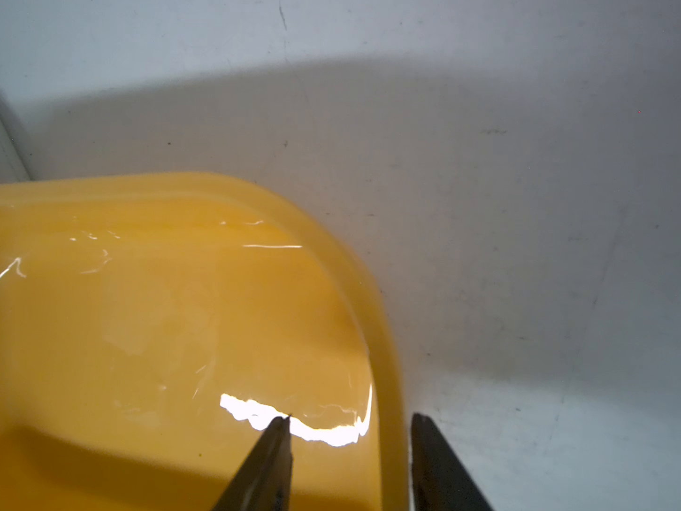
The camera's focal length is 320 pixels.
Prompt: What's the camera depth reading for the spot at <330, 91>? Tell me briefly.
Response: The spot at <330, 91> sits 12.6cm from the camera.

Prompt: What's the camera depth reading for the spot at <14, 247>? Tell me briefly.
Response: The spot at <14, 247> sits 16.5cm from the camera.

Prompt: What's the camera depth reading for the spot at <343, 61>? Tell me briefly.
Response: The spot at <343, 61> sits 12.4cm from the camera.

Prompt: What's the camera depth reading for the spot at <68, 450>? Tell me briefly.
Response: The spot at <68, 450> sits 17.6cm from the camera.

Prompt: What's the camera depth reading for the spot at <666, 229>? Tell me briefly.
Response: The spot at <666, 229> sits 10.2cm from the camera.

